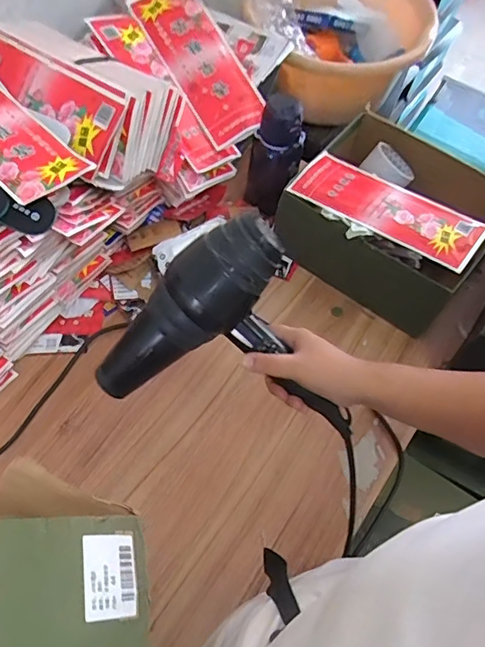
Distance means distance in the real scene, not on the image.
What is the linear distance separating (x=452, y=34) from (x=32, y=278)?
2.086 m

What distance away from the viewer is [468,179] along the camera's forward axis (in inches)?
36.70

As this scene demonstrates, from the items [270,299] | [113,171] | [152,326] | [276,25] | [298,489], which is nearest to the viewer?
[152,326]

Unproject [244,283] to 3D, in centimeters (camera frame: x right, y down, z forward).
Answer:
(-0.1, -2.9, 46.6)

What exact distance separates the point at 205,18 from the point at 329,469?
802 mm

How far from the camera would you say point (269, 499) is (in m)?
0.704

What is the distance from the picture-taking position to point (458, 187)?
94.3cm

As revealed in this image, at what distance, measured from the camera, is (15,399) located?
74.0 cm

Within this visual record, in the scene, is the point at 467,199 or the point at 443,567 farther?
the point at 467,199

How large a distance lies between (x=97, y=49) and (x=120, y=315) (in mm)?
422

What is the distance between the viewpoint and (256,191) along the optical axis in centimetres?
97.4

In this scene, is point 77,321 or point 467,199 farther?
point 467,199

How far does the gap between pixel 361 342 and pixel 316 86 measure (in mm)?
607

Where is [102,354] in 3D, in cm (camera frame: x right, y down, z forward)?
(-24.2, 6.3, 80.7)

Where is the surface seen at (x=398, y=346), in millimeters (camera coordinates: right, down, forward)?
(272, 55, 876)

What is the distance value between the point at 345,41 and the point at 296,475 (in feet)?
3.498

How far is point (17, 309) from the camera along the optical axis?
728 millimetres

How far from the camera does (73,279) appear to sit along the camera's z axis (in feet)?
2.696

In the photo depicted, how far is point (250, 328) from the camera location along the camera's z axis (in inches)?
19.86

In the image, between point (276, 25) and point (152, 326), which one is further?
point (276, 25)

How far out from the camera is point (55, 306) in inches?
31.58

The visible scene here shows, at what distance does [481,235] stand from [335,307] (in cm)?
24.4

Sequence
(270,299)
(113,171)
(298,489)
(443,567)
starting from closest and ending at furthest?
1. (443,567)
2. (298,489)
3. (113,171)
4. (270,299)
